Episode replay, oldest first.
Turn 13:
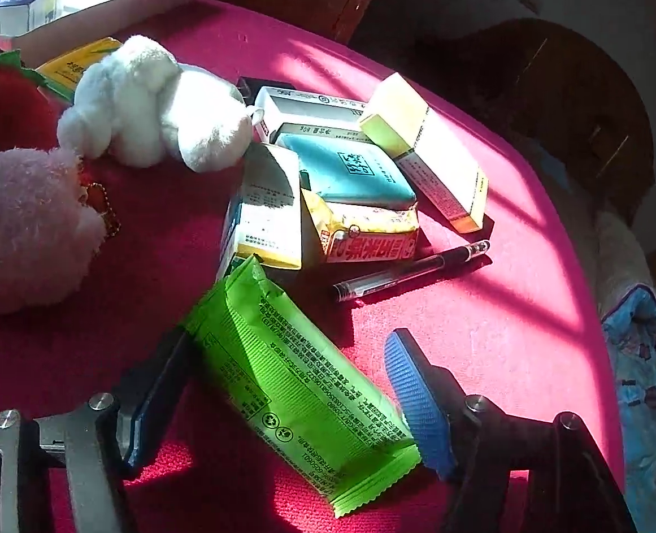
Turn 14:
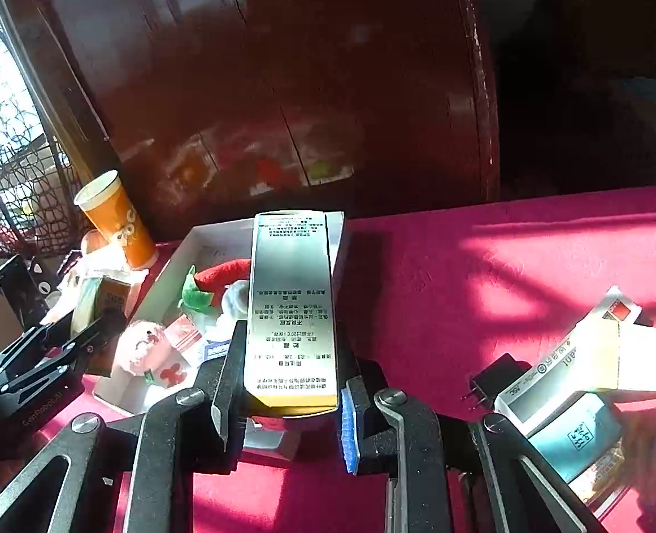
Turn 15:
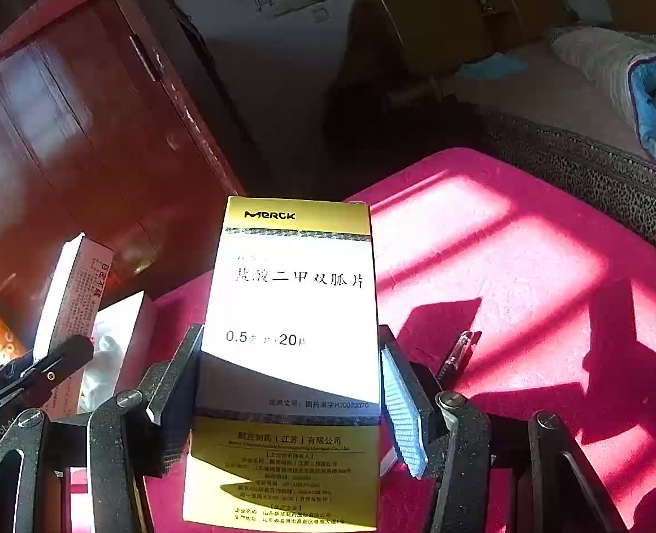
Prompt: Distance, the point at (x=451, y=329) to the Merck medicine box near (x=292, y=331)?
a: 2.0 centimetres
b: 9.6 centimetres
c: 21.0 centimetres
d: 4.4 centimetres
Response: c

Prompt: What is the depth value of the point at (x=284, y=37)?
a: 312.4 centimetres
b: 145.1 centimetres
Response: b

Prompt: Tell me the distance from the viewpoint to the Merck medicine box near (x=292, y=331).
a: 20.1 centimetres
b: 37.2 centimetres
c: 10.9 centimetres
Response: c

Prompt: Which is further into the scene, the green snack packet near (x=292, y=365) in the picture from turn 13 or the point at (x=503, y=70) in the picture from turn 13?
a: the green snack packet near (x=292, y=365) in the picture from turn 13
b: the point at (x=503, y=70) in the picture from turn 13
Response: b

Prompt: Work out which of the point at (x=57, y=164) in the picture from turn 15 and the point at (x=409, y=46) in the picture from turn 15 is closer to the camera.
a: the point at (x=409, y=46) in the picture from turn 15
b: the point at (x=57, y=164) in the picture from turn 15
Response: b

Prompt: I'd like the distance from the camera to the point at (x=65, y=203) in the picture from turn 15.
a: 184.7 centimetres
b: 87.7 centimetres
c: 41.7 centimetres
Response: c

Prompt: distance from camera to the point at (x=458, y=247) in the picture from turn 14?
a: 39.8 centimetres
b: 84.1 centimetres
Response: a

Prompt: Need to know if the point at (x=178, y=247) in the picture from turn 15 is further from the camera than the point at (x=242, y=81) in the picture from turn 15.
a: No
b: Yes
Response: a

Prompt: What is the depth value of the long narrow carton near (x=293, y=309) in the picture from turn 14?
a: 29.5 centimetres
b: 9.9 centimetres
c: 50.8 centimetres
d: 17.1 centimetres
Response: b

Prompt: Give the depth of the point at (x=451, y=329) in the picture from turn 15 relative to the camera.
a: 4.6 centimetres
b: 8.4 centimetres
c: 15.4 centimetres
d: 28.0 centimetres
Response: d

